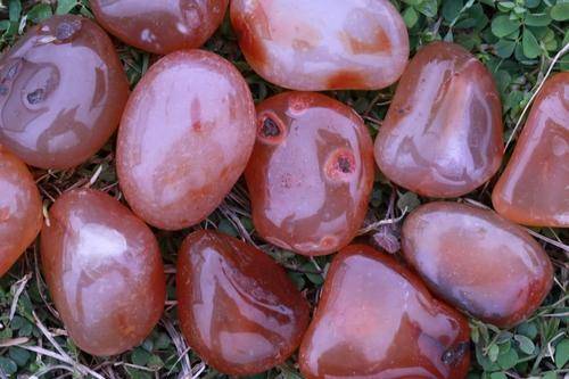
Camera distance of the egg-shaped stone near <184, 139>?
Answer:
Close to 18.5 inches.
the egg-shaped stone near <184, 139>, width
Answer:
Looks like 1.5 inches.
